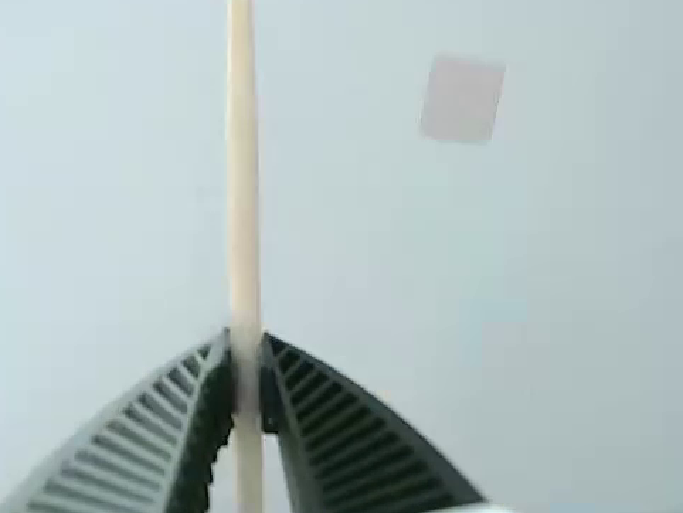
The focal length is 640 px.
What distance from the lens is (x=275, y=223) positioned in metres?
0.443

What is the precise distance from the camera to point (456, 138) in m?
0.448

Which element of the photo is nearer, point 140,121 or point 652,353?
point 140,121

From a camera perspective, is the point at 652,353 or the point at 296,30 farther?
the point at 652,353

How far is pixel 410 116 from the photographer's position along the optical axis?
43.4cm

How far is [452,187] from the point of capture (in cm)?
46.2

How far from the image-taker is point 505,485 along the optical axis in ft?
1.883

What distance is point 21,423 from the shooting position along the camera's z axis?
1.478 feet

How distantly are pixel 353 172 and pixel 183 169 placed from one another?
11.5 cm

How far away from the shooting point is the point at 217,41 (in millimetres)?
384

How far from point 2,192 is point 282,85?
0.189 metres

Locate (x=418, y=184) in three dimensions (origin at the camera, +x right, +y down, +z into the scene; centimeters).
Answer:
(5.4, -5.0, 45.6)

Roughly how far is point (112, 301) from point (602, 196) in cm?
36.1

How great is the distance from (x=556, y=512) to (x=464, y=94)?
15.12 inches

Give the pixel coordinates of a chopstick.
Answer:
[240,160]

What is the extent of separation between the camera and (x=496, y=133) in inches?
17.80

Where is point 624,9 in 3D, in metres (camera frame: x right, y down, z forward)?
(0.183, -0.161, 0.430)

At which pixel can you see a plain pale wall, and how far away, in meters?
[17,175], 0.388 meters
